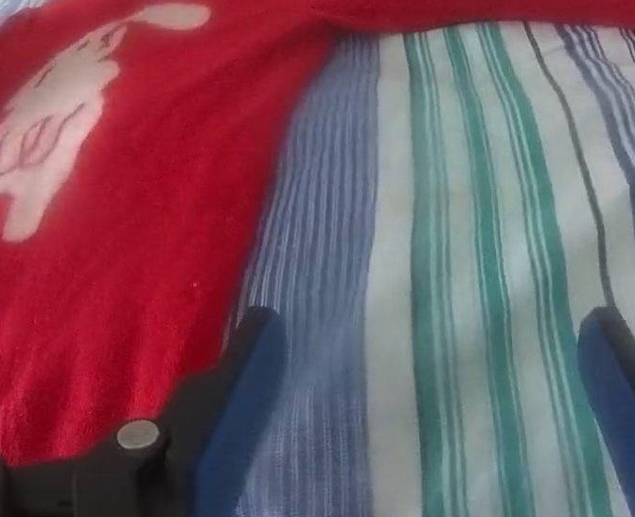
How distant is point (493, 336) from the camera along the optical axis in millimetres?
170

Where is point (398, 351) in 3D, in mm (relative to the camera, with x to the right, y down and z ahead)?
(24, 29, 176)

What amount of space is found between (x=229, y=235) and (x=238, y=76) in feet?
0.363

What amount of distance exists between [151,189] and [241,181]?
4.8 cm

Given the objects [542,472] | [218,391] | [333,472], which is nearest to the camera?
[218,391]

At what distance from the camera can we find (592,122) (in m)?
0.204

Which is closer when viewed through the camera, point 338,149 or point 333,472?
point 333,472

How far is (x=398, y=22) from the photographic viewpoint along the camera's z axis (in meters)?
0.289

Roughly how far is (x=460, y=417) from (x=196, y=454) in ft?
0.320

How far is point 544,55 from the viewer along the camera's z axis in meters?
0.239

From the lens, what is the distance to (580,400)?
0.150 metres

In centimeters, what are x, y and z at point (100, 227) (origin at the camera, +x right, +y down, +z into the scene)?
(-9.9, -1.1, 25.2)

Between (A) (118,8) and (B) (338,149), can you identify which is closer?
(B) (338,149)

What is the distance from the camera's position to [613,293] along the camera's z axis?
0.164 meters

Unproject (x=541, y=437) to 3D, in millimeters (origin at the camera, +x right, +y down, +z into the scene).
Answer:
(59, 51, 148)

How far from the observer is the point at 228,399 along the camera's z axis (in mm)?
97

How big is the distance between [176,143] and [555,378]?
19.8 centimetres

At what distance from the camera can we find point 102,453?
0.082 metres

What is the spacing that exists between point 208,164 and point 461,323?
0.440 ft

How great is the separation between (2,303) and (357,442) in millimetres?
179

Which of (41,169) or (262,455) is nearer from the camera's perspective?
(262,455)

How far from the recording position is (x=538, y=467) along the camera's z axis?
5.64 inches

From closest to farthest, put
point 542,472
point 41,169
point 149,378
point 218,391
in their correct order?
1. point 218,391
2. point 542,472
3. point 149,378
4. point 41,169
